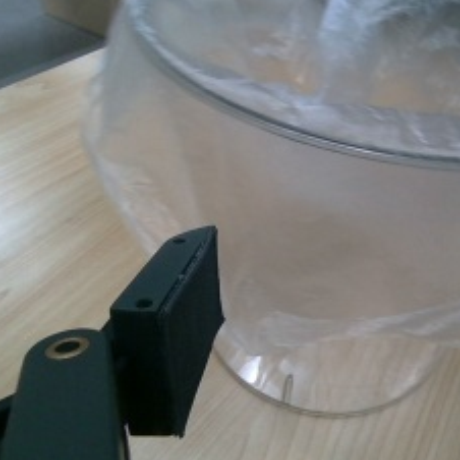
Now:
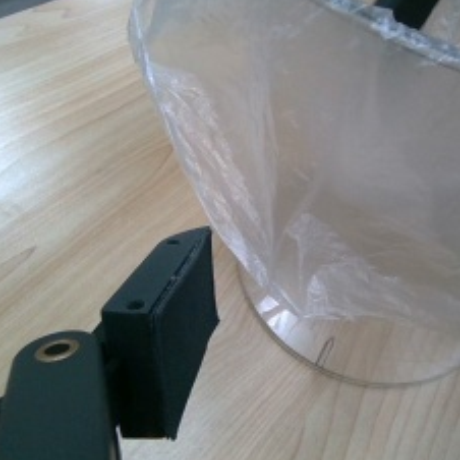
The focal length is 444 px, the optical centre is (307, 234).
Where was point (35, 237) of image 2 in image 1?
[9, 280]
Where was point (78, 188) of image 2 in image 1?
[49, 236]
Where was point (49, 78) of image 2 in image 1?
[28, 142]
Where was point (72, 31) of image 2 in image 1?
[50, 100]
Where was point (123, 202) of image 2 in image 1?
[89, 246]
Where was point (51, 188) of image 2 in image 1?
[26, 237]
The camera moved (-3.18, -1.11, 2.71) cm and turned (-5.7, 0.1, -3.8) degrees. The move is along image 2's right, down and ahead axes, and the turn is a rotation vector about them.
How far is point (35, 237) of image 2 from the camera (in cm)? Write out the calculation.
In image 1: (9, 280)
Lens distortion: small
With the camera's turn undone = (9, 280) rotated by (5.7, -0.1, 3.8) degrees = (8, 216)
Parallax in x = 8 - 35 = -27 px
Pixels from centre = 8 - 307 = -299 px
Depth = (focal length * move right - pixels from centre * move ahead) / parallax = (444 * (-3.18) - (-299) * 2.71) / (-27) = (-1411.92 - (-810.29)) / (-27) = -601.63 / (-27) = 22.3 cm
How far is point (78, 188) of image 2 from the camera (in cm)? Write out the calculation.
In image 1: (49, 236)
Lens distortion: small
With the camera's turn undone = (49, 236) rotated by (5.7, -0.1, 3.8) degrees = (48, 174)
Parallax in x = 48 - 78 = -30 px
Pixels from centre = 48 - 307 = -259 px
Depth = (focal length * move right - pixels from centre * move ahead) / parallax = (444 * (-3.18) - (-259) * 2.71) / (-30) = (-1411.92 - (-701.89)) / (-30) = -710.03 / (-30) = 23.7 cm
